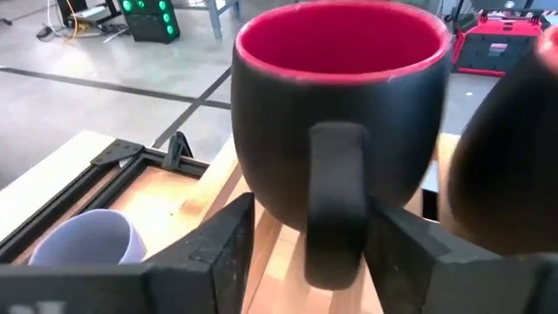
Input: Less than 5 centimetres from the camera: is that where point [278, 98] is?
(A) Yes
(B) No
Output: B
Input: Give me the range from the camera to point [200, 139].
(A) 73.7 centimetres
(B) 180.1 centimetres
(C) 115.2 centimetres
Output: B
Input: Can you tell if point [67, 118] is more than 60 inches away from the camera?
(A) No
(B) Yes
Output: B
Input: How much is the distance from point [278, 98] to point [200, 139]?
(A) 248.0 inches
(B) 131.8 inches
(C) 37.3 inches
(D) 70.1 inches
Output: D
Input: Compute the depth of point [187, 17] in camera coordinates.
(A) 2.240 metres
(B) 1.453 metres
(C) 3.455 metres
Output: C
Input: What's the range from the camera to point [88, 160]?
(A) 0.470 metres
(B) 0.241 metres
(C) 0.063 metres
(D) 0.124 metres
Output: A
